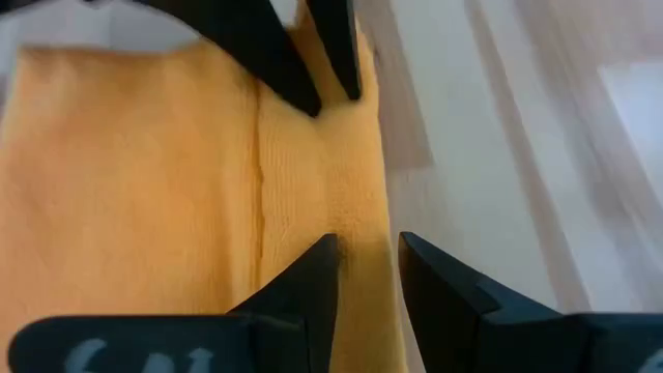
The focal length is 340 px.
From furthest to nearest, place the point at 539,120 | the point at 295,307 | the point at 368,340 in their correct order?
the point at 539,120 → the point at 368,340 → the point at 295,307

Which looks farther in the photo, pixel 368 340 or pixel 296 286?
pixel 368 340

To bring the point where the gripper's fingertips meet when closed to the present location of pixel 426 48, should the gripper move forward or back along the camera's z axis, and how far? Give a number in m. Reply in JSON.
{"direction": "forward", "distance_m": 0.036}

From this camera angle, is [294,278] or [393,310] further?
[393,310]

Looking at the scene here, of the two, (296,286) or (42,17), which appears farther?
(42,17)

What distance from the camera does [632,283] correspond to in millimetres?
117

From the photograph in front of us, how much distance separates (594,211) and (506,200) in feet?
0.109

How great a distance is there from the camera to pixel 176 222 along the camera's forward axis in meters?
0.118

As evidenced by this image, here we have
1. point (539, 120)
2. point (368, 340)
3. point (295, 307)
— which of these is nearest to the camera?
point (295, 307)

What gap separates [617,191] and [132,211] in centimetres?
18.2

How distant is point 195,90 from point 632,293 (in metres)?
0.176

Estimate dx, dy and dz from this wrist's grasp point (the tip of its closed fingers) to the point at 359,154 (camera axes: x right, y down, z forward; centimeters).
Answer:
(-0.1, -3.1, 0.5)

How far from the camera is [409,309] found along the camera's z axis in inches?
3.66

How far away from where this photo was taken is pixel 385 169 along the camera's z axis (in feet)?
0.426

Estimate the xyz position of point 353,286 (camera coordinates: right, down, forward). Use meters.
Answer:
(0.006, 0.030, 0.106)

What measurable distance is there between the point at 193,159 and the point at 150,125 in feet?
0.073

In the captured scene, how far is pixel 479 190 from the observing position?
5.00 inches

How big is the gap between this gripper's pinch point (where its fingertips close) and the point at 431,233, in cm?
2.8

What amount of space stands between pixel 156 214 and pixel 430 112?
0.112 metres

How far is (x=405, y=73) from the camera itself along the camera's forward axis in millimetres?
142

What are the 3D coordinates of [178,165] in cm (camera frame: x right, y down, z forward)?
(-5.8, -0.9, 12.4)

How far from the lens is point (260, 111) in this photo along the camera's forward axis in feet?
0.404

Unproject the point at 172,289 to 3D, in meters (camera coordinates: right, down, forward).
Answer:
(-0.055, 0.034, 0.113)

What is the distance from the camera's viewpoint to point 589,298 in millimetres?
116

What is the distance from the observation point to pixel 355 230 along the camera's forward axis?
0.109m

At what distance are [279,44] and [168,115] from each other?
0.057 metres

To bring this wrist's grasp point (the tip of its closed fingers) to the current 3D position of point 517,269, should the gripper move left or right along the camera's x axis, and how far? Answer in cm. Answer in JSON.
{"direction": "right", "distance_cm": 5.5}
